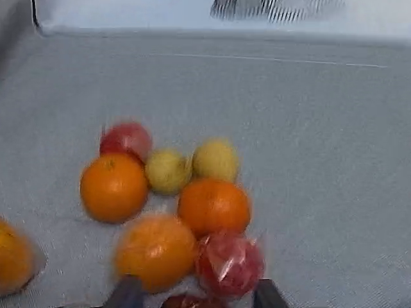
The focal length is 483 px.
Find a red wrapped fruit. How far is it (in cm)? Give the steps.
Position in the image: (230, 263)
Edges: (223, 298), (236, 232)
Apparent size = √((236 - 223)² + (298 - 232)²) = 67 px
Actual size ≈ 3.1 cm
Depth = focal length · actual size / apparent size = 483 · 3.1 / 67 = 22.3 cm
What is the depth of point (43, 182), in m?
0.296
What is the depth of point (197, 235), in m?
0.233
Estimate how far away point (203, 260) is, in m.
0.217
